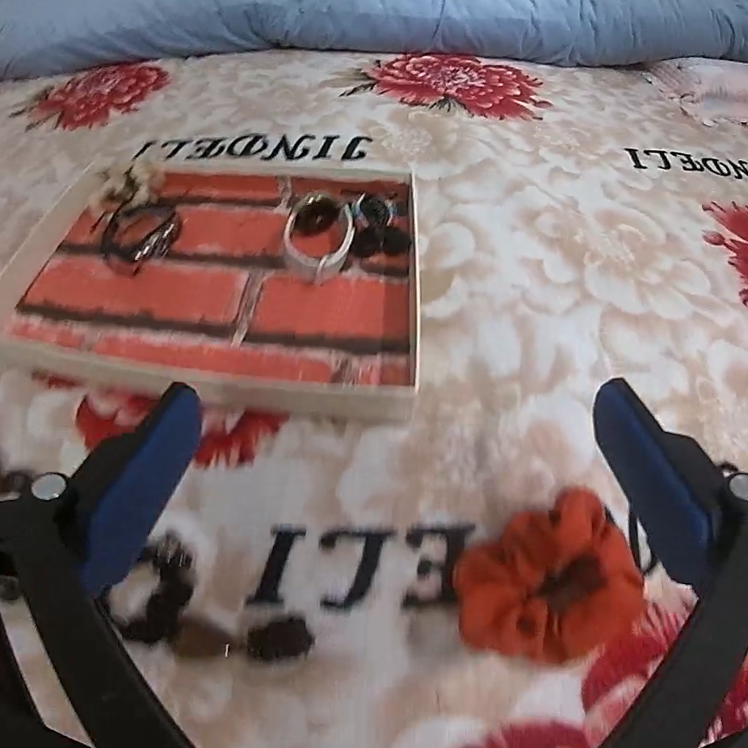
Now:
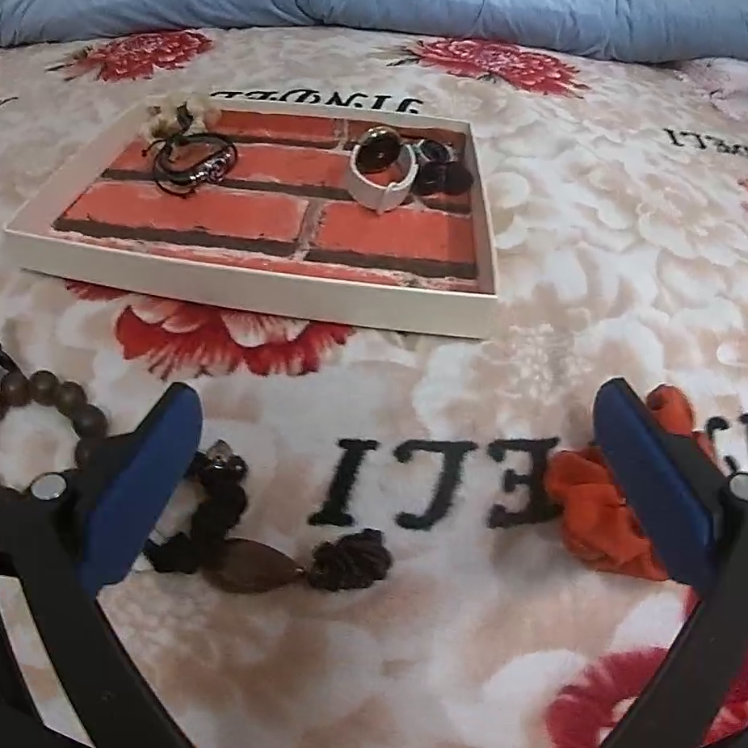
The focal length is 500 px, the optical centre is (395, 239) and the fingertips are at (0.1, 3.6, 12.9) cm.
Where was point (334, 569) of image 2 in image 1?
[266, 645]
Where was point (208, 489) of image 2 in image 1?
[160, 576]
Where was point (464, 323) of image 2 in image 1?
[389, 409]
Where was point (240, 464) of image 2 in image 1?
[185, 556]
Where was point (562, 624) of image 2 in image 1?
[466, 695]
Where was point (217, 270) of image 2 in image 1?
[156, 371]
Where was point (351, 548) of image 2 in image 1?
[278, 631]
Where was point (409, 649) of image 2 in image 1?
[331, 711]
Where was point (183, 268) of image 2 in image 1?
[127, 369]
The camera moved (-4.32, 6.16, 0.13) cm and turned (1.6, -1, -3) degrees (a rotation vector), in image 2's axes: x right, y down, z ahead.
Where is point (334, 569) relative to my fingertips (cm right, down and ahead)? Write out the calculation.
In image 1: (266, 645)
Lens distortion: too large to triangulate
Depth by eye ≈ 16.0 cm
Right of the camera ≈ -2.3 cm
Down from the camera ≈ 12.7 cm
Offset = (right, down, depth) − fingertips = (-2.3, 12.7, 16.0) − (0.1, 3.6, 12.9) = (-2.4, 9.1, 3.1) cm
Would closing now pinch that exact spot? no
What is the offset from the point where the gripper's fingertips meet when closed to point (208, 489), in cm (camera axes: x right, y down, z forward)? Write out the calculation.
In image 1: (160, 576)
Lens distortion: too large to triangulate
Depth by eye ≈ 18.1 cm
Right of the camera ≈ -7.9 cm
Down from the camera ≈ 10.6 cm
Offset = (right, down, depth) − fingertips = (-7.9, 10.6, 18.1) − (0.1, 3.6, 12.9) = (-8.0, 7.0, 5.2) cm
Would closing now pinch that exact spot? no
